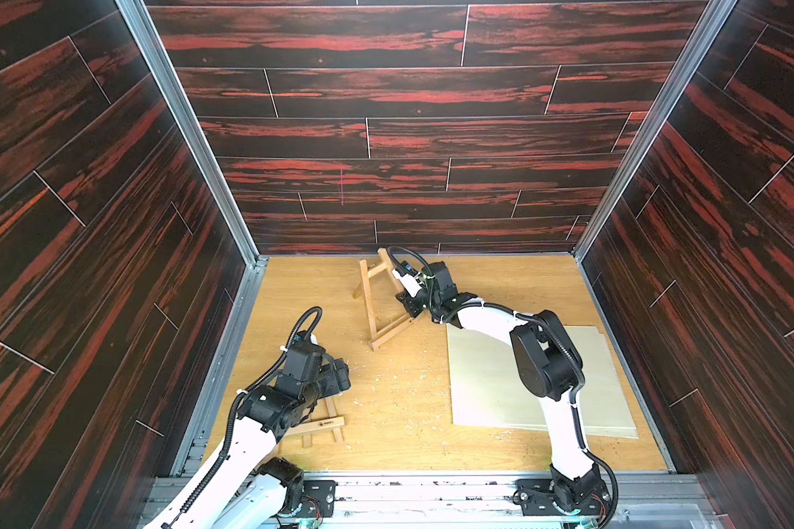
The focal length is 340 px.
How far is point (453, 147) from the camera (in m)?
0.919
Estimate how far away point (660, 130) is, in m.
0.872
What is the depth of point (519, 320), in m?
0.607
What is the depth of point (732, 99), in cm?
67.8
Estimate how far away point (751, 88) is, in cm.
64.5
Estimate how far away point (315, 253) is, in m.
1.252
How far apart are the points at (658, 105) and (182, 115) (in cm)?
117.3
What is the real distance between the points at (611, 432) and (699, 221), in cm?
52.9
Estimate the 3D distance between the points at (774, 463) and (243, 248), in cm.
142.8
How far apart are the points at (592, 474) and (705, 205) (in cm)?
61.6
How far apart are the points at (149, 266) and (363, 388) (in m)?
0.578
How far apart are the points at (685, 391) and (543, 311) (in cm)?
48.7
